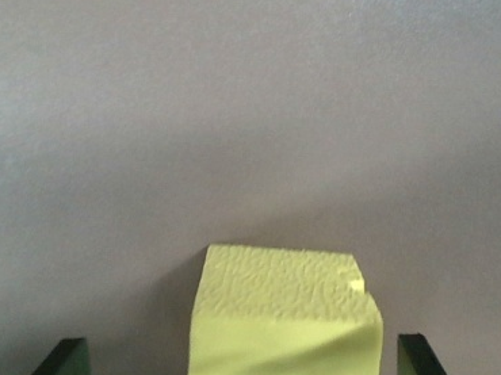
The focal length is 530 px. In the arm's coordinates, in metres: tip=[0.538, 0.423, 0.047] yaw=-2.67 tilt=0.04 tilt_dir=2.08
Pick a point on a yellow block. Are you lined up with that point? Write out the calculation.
Yellow block: at (286, 322)
Spot straight below the gripper: (244, 343)
Error right in the picture: about 0.013 m
Error up in the picture: about 0.010 m
Picture right, in the arm's axes = (cos(yaw), sin(yaw)) = (cos(-2.67), sin(-2.67)) = (-0.891, -0.454)
Picture up, in the arm's axes = (-sin(yaw), cos(yaw)) = (0.454, -0.891)
Move = error right * picture right + error up * picture up = 0.013 * (-0.891, -0.454) + 0.010 * (0.454, -0.891) = (-0.007, -0.015) m
New position = tip + move = (0.538, 0.423) + (-0.007, -0.015) = (0.531, 0.408) m
Distance to move = sqrt((-0.007)^2 + (-0.015)^2) = 0.017 m
Lined up (within 0.02 m)? 0.017 < 0.02, so yes
